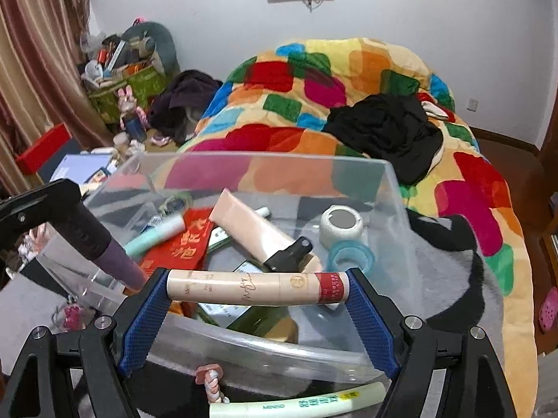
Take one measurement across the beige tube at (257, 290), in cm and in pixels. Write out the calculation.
Real span ≈ 1.4 cm
Edges: (257, 305), (258, 273)
Span in pixels = √((258 − 257)² + (305 − 273)²) = 32 px
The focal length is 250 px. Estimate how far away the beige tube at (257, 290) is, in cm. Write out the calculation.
Distance from the camera = focal length × real span ÷ span in pixels = 250 × 1.4 ÷ 32 = 10.9 cm
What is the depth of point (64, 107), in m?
1.28
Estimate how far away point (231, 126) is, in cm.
59.1
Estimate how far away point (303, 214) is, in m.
0.25
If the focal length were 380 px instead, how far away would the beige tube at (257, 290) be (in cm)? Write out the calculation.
Distance from the camera = focal length × real span ÷ span in pixels = 380 × 1.4 ÷ 32 = 16.6 cm
